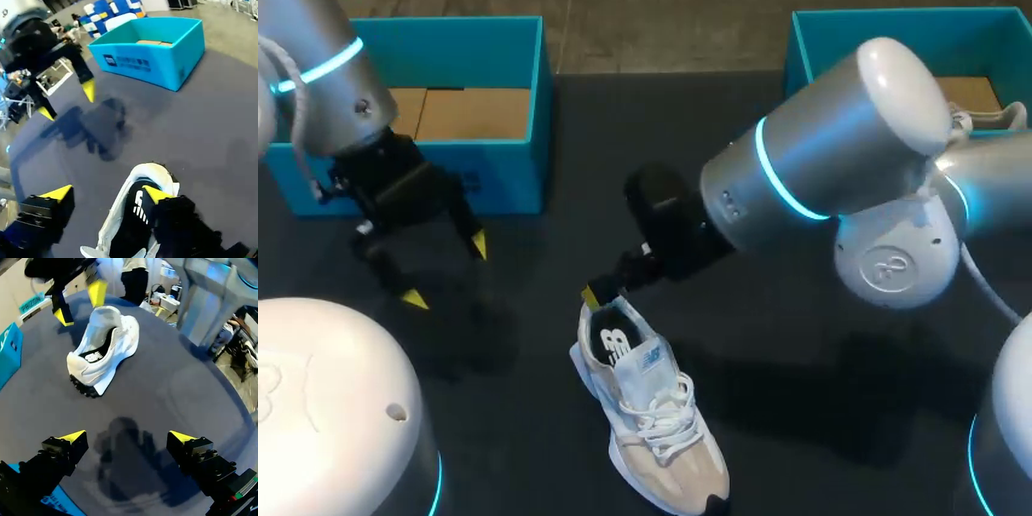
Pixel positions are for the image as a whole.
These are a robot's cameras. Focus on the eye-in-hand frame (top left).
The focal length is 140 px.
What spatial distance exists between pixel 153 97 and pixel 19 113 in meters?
3.223

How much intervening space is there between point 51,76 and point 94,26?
7.058ft

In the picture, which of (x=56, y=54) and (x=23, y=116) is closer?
(x=56, y=54)

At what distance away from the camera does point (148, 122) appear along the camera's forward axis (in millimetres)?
349

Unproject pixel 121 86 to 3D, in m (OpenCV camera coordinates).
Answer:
(-0.022, -0.147, 0.462)

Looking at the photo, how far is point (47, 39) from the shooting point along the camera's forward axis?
146 mm

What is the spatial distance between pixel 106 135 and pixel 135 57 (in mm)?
244

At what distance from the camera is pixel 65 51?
0.168 meters

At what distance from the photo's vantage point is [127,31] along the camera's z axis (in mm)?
554

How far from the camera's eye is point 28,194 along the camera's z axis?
33.7 cm

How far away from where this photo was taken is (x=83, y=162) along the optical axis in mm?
345

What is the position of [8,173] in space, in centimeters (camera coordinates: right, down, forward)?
(-126.5, 47.0, 97.9)

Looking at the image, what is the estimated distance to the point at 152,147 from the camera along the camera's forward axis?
31.0cm

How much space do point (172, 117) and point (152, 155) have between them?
0.112m

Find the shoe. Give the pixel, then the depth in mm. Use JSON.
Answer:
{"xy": [119, 234], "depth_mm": 169}

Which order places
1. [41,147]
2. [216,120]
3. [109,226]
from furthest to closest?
1. [41,147]
2. [216,120]
3. [109,226]

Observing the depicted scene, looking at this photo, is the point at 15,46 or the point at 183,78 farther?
the point at 183,78

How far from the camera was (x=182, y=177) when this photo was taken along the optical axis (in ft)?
0.827
